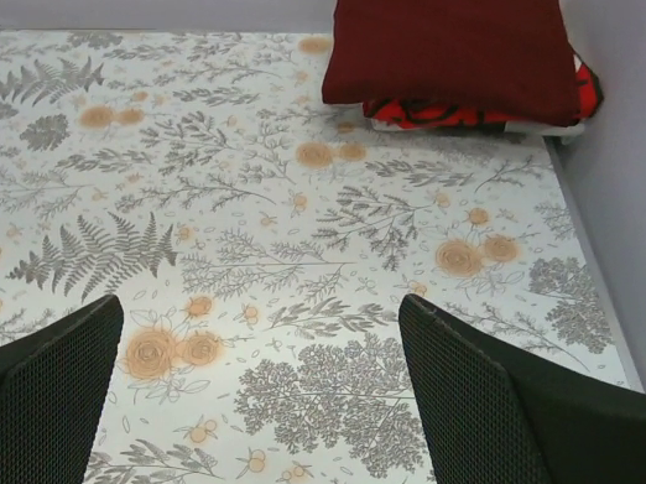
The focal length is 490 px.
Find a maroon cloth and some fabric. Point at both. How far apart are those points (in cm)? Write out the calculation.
Maroon cloth: at (474, 46), depth: about 49.7 cm
Fabric: at (391, 114), depth: about 49.0 cm
Offset across the image: about 11.4 cm
Depth offset = 49.7 - 49.0 = 0.7 cm
Distance = sqrt(offset across the image^2 + depth offset^2) = sqrt(11.4^2 + 0.7^2) = 11.4 cm
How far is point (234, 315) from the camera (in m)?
0.411
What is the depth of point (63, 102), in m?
0.591
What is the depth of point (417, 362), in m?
0.132
